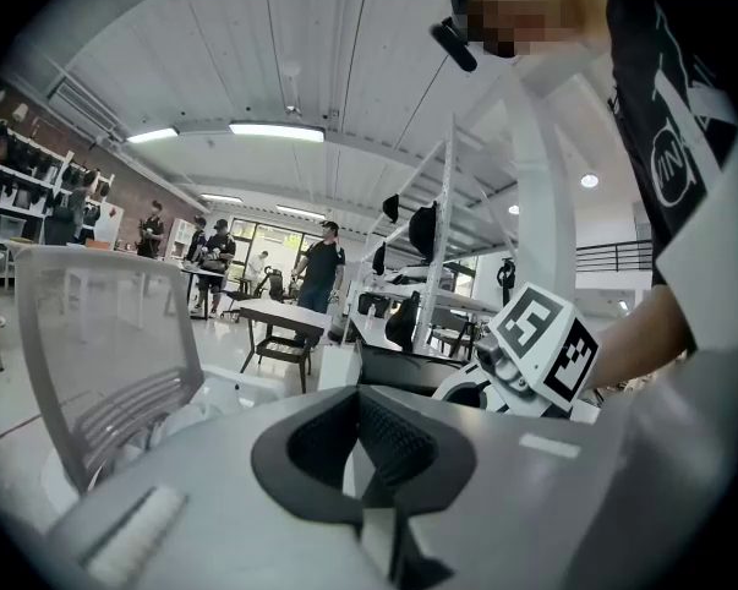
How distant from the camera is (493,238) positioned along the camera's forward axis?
998 mm

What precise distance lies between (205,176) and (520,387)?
5.879 metres

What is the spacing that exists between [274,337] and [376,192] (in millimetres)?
3153

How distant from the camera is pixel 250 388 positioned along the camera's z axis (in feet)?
1.613

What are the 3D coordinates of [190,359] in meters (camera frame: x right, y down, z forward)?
(-0.543, 0.199, 0.405)

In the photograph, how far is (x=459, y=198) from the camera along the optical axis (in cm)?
135.9

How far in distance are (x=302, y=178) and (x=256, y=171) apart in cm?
104.7

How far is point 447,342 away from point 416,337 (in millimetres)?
1169

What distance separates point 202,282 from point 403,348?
330.9cm

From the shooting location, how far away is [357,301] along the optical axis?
2.865 m

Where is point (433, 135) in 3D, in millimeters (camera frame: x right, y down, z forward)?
(797, -1898, 1746)

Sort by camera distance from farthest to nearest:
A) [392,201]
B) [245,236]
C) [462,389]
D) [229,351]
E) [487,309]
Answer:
[245,236], [229,351], [392,201], [487,309], [462,389]

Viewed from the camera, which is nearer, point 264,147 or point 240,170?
point 264,147

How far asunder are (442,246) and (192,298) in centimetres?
400.3

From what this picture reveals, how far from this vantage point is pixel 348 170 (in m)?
2.808

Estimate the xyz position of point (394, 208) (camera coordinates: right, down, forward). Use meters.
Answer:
(0.217, -0.712, 1.440)

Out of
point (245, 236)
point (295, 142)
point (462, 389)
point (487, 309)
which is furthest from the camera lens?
point (245, 236)

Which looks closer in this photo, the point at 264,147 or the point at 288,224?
the point at 264,147

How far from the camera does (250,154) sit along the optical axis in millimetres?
2462

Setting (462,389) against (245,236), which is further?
(245,236)

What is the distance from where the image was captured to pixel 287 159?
263.5 cm

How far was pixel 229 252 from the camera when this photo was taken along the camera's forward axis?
8.804ft

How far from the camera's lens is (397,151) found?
83.05 inches
